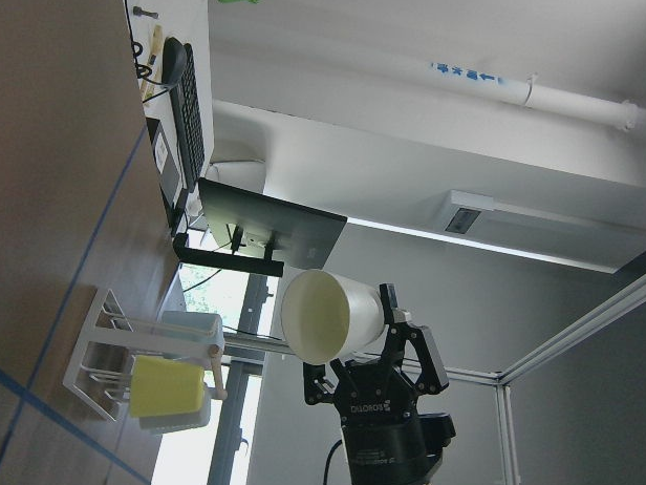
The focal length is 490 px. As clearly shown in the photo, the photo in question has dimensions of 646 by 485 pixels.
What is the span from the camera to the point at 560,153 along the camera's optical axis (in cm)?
246.8

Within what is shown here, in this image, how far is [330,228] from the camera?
3.467ft

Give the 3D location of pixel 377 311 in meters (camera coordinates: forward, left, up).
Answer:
(0.466, -0.052, -0.066)

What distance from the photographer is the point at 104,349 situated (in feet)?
2.33

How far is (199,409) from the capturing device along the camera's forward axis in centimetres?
67.5

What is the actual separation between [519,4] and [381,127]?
3.108 feet

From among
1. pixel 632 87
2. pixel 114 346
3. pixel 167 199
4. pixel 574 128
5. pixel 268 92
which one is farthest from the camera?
pixel 632 87

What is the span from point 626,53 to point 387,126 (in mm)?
1385

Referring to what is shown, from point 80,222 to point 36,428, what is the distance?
0.777ft

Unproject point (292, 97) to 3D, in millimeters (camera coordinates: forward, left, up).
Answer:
(2387, 151, 711)

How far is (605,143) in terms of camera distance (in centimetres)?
254.9

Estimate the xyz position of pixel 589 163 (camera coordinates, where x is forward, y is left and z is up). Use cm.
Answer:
(247.0, -135.6, 40.3)

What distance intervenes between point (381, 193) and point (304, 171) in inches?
17.80

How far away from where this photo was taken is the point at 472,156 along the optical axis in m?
2.42

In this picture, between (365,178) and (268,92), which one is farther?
(365,178)

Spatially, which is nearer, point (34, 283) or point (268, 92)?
point (34, 283)

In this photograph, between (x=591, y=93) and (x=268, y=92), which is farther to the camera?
(x=591, y=93)

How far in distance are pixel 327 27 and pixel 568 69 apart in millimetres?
1360

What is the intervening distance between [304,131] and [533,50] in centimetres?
134.0

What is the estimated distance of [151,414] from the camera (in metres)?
0.60

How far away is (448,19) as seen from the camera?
2547 mm

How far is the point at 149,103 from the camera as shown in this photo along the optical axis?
1.01 m

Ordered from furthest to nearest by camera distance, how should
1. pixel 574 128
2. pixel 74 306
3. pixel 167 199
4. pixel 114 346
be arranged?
1. pixel 574 128
2. pixel 167 199
3. pixel 114 346
4. pixel 74 306
